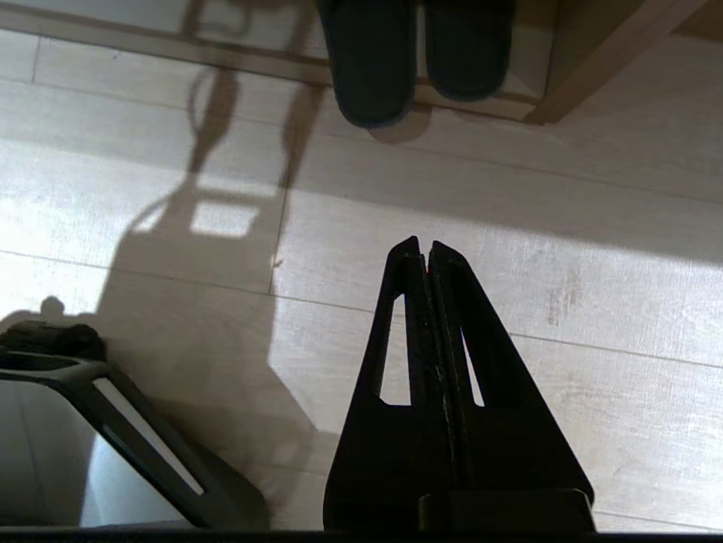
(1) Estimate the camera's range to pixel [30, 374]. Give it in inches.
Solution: Pixel [30, 374] sits about 13.0 in away.
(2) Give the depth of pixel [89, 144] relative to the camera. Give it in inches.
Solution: That's 22.6 in.
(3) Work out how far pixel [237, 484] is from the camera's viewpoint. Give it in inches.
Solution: Its depth is about 21.3 in.
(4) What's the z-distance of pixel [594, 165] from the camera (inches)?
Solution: I'd estimate 22.3 in.
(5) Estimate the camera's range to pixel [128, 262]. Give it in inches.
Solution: Somewhere near 22.6 in.
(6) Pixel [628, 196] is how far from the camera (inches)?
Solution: Close to 22.3 in.
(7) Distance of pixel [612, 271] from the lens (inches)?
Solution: Roughly 22.3 in.
